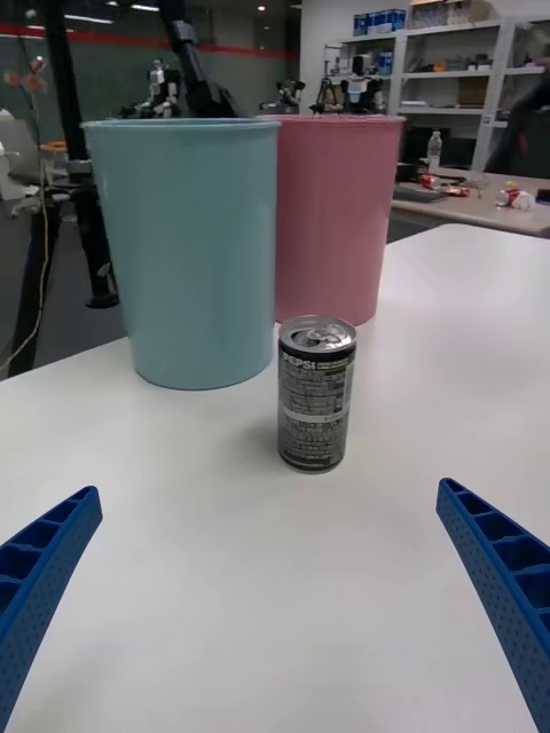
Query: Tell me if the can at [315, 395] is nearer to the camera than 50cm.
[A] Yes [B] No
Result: A
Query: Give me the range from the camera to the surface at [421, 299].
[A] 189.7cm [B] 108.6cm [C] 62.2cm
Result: C
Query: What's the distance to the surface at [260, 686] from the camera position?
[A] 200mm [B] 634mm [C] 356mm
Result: A
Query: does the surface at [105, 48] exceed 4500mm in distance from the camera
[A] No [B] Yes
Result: B
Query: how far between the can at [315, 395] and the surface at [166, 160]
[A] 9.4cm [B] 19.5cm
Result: B
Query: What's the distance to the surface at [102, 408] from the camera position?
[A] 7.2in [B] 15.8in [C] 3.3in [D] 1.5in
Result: B
